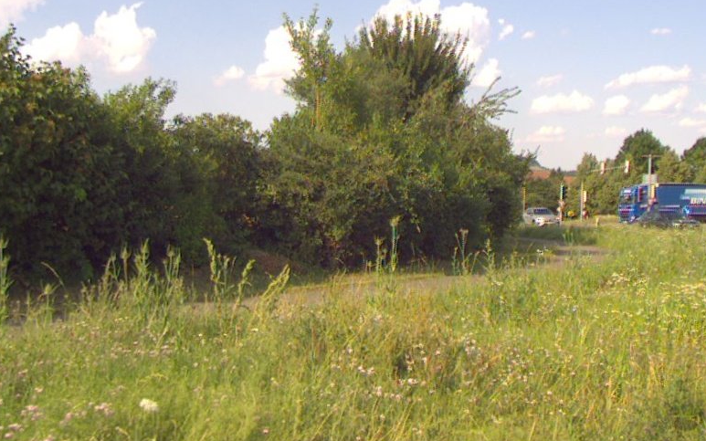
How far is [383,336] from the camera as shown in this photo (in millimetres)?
5927

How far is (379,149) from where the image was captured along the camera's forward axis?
1770cm

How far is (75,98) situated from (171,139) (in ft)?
10.2

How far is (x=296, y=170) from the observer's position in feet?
54.3

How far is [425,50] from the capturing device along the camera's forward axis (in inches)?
1454

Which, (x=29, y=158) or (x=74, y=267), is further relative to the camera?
(x=74, y=267)

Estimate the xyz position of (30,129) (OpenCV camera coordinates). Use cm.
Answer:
(-413, -112, 1126)

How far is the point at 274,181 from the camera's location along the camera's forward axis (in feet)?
54.7

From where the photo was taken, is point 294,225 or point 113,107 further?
point 294,225

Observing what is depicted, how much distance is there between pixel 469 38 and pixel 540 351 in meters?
32.8

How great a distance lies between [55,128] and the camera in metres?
11.8

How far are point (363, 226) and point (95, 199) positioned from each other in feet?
20.3

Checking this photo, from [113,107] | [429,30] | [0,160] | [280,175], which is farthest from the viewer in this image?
[429,30]

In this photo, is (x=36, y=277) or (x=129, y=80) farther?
(x=129, y=80)

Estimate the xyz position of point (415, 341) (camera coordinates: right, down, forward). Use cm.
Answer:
(40, 77, 606)

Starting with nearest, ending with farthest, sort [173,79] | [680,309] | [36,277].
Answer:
1. [680,309]
2. [36,277]
3. [173,79]

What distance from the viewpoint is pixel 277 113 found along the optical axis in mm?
20752

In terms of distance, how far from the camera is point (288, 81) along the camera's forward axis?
23.9 meters

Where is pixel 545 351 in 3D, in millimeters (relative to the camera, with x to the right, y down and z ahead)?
(1503, 997, 7346)

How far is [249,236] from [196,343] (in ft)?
35.7

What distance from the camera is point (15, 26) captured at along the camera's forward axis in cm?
1255

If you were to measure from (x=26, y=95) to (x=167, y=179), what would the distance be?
2574 mm

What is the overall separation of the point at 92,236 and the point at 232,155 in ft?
14.3
